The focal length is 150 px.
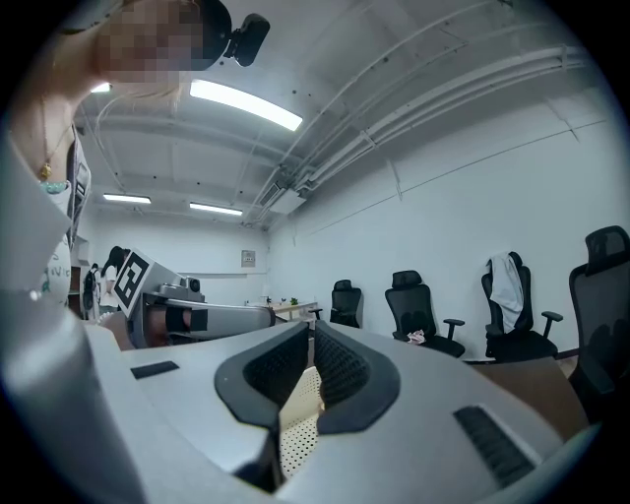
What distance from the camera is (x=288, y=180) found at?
9.269 feet

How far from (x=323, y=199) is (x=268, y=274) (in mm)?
3222

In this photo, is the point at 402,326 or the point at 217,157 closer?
the point at 402,326

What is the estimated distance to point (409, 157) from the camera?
160.3 centimetres

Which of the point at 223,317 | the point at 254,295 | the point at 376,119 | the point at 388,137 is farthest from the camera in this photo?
the point at 254,295

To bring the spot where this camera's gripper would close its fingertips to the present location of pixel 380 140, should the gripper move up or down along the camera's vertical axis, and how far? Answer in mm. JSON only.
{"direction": "up", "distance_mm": 1432}

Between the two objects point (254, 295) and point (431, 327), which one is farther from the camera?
point (254, 295)

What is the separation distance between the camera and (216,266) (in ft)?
12.894

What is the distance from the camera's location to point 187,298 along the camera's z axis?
0.164m

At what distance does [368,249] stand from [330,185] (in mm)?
1582

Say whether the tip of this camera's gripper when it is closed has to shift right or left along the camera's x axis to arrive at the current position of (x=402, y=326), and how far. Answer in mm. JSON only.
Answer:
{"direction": "right", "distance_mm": 888}

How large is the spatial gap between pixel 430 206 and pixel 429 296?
40.27 inches

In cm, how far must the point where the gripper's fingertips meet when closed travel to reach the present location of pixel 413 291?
175.9

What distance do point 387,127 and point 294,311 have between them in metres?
3.595

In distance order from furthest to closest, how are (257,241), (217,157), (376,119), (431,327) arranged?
(257,241) > (217,157) > (376,119) > (431,327)

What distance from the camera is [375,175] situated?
204.0cm

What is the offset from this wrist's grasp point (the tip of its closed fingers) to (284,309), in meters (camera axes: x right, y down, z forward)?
(-0.437, 0.863, 2.052)

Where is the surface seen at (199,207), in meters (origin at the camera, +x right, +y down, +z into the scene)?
(-2.461, -0.914, 2.665)

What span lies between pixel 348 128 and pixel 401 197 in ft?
4.834

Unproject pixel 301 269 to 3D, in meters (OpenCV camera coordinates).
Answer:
(-0.279, 0.443, 3.338)

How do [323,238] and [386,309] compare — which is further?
[323,238]

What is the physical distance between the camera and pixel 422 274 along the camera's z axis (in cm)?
146.1

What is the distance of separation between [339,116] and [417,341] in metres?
3.191

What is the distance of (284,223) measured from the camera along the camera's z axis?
13.827 ft

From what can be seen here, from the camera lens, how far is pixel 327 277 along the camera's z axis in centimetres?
268.8

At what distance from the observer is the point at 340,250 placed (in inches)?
99.01

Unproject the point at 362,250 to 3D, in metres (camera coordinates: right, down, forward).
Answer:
(0.728, 0.012, 2.156)
